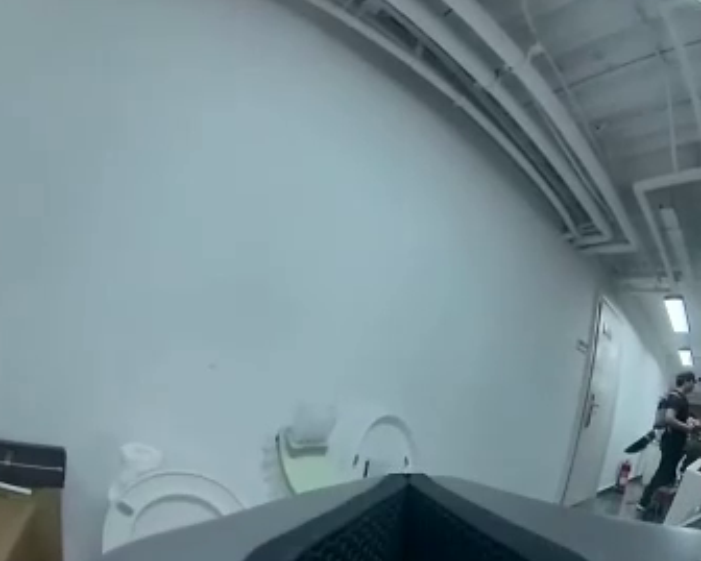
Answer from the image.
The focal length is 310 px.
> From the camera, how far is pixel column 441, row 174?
1.58 metres
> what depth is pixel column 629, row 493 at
2.57 metres
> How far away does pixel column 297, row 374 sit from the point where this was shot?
1.10 metres
